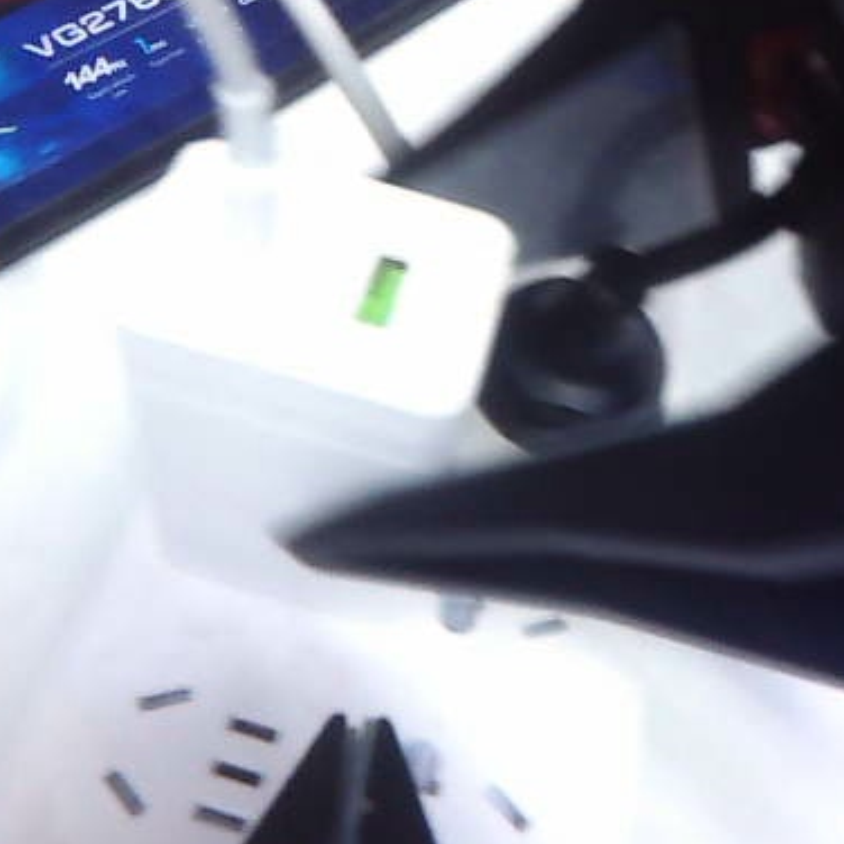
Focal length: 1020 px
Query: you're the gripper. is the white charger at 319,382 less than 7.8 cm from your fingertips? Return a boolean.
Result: true
